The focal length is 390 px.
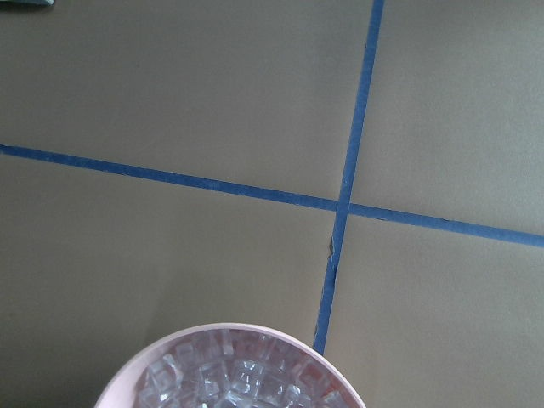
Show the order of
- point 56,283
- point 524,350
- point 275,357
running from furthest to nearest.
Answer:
point 56,283 > point 524,350 > point 275,357

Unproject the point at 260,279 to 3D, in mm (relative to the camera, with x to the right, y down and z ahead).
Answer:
(-11, 70, 357)

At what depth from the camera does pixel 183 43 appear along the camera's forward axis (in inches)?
15.17

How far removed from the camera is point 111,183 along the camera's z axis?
1.242 ft

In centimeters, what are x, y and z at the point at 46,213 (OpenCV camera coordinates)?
(-22.0, 1.1, 38.1)

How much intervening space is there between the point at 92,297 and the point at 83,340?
0.040 metres

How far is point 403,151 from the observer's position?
357 millimetres

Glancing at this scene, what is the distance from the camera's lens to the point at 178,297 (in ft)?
1.189

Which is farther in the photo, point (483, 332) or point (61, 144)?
point (61, 144)

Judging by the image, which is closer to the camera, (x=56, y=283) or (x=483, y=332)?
(x=483, y=332)

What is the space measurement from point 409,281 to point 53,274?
33.1cm

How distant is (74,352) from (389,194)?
1.070ft

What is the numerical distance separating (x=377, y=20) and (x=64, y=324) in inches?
16.19

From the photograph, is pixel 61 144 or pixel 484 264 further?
pixel 61 144

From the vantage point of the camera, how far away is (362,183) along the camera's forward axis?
0.357 meters

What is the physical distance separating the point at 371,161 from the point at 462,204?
88 mm

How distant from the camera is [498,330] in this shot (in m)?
0.336

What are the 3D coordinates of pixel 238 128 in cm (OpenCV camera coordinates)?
(-3.3, -7.0, 37.2)

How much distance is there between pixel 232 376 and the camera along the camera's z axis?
29.1 cm

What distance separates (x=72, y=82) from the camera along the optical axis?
392 mm

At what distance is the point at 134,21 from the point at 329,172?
0.806 ft

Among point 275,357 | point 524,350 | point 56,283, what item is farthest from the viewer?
point 56,283

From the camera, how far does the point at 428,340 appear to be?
1.116 ft
